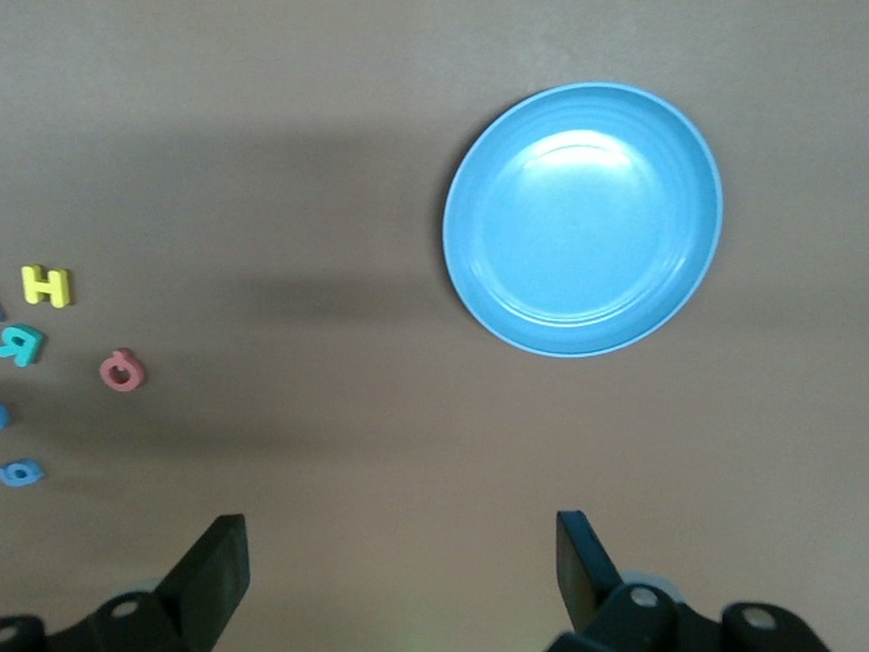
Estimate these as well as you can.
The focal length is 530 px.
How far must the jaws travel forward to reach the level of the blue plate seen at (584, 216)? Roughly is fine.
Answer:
Along the gripper's pointing direction, the blue plate seen at (584, 216) lies ahead of the fingertips by 24 centimeters.
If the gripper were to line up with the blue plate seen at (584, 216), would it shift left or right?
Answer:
The side of the gripper that the blue plate seen at (584, 216) is on is the right.
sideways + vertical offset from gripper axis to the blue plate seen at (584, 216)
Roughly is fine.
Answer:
To line the gripper up with the blue plate seen at (584, 216) in its own frame, it should move 12 centimeters right and 12 centimeters up.
